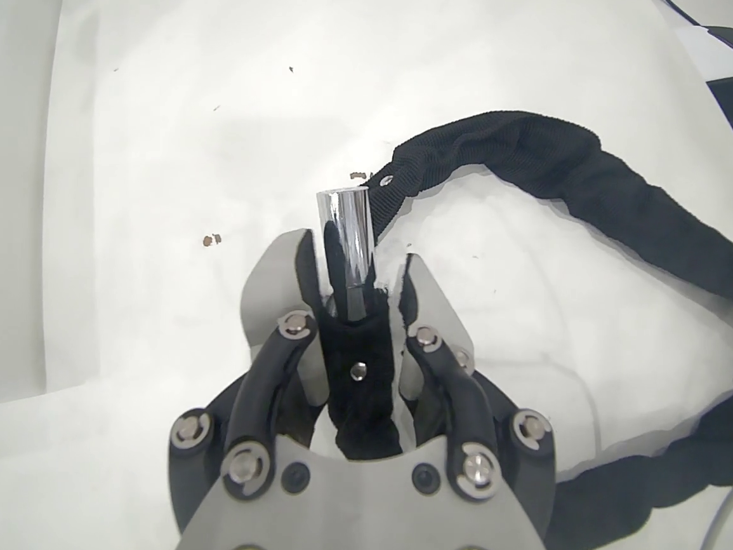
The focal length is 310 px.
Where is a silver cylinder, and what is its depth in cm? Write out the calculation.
Location: (348, 236)
Edges: (341, 189), (358, 320)
Span in pixels = sqrt((358 - 341)**2 + (320 - 189)**2) = 132 px
Physical span ~ 4.8 cm
Depth = focal length * physical span / span in pixels = 310 * 4.8 / 132 = 11.3 cm
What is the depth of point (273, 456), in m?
0.06
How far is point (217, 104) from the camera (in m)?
0.16
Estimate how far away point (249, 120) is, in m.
0.16
